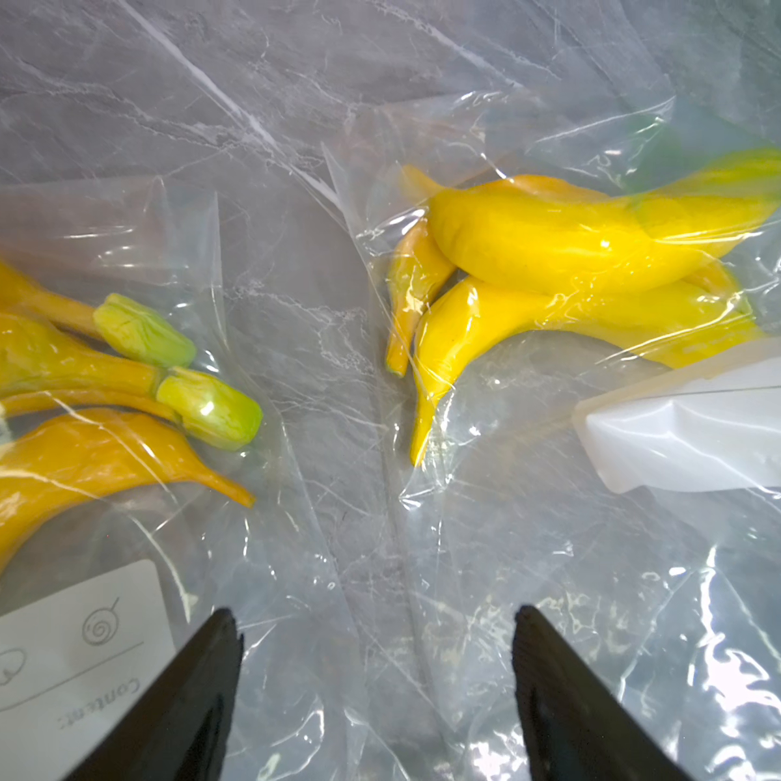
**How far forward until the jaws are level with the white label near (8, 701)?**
0.6 centimetres

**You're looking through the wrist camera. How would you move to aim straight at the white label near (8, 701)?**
left by 10.0 centimetres, down by 3.6 centimetres

